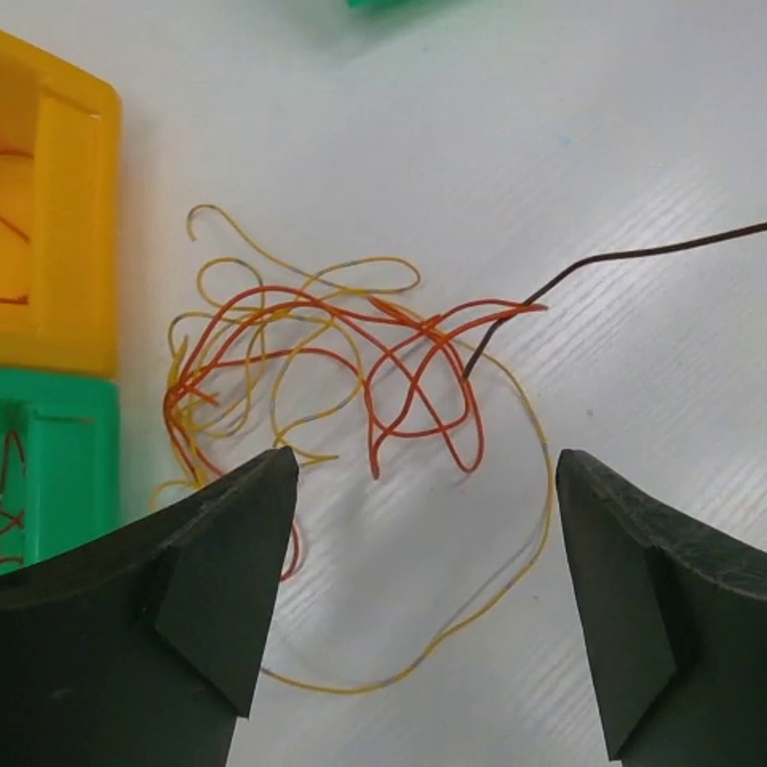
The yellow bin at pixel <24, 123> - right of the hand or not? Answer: no
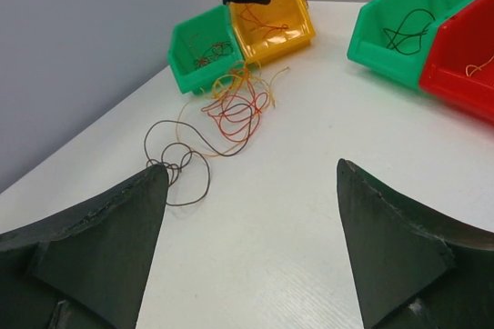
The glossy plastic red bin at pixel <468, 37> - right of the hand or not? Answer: yes
